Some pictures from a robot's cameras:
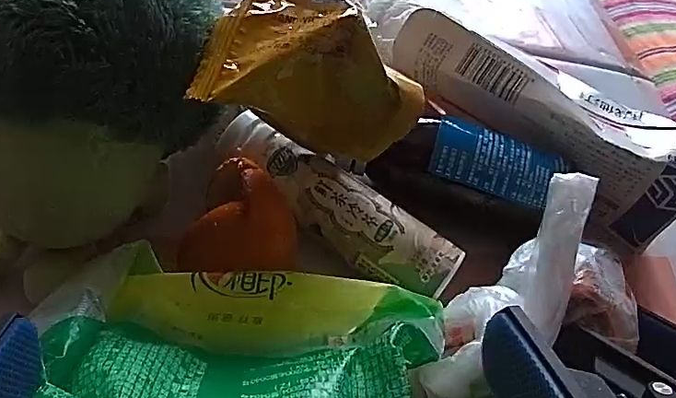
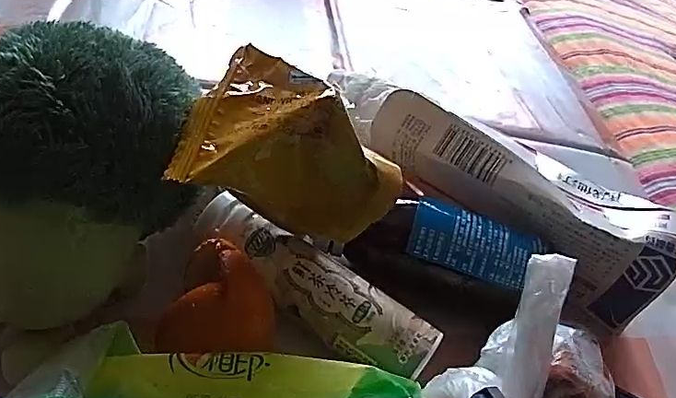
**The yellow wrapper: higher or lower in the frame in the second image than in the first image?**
lower

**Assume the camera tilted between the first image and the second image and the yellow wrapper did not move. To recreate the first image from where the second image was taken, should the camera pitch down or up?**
down

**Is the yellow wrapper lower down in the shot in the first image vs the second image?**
no

